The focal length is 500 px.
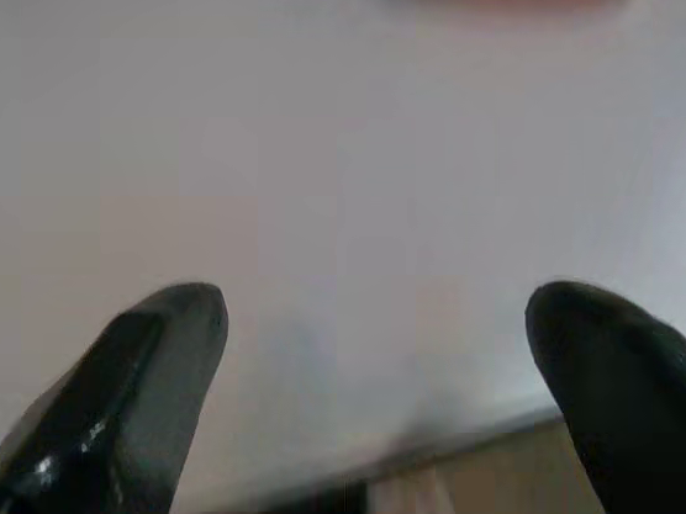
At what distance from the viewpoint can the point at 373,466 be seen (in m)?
0.12

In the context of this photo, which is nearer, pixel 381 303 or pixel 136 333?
pixel 136 333

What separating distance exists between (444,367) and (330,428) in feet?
0.11

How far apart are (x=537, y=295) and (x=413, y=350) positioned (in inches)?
1.71

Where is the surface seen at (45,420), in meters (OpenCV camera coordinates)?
(-0.036, 0.020, 0.060)

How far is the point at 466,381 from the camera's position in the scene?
0.13 metres

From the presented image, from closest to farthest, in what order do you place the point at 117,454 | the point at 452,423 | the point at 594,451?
the point at 117,454 → the point at 594,451 → the point at 452,423

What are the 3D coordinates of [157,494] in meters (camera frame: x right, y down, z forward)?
(-0.026, 0.034, 0.071)

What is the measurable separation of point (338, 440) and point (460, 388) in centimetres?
3.4

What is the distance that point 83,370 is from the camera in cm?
6.6

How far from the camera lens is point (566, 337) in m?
0.09

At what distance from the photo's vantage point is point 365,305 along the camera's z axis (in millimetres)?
143

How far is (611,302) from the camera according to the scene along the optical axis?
8.2 centimetres

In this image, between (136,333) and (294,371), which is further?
(294,371)

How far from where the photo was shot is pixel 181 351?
3.05 inches

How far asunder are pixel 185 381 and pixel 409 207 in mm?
111

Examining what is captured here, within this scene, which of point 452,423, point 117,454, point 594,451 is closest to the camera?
point 117,454

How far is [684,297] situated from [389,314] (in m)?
0.09

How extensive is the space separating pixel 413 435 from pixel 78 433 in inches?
3.30

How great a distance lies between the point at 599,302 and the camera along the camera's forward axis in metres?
0.08

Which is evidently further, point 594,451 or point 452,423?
point 452,423

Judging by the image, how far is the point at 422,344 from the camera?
0.14 meters

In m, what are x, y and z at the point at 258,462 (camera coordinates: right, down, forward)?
(-0.019, 0.048, 0.116)
